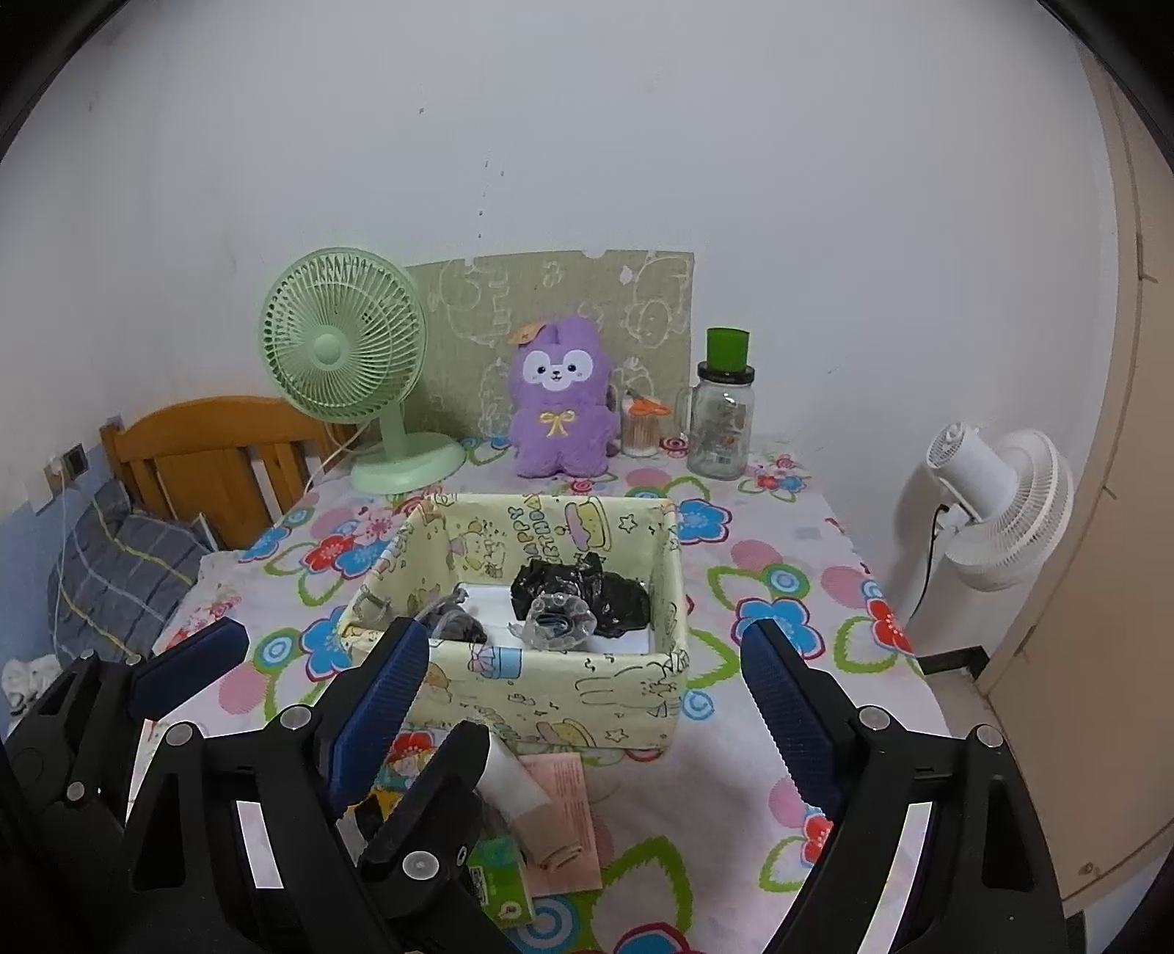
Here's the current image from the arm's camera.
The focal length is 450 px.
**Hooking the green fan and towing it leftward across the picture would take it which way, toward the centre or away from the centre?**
away from the centre

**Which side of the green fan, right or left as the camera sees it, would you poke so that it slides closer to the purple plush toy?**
left

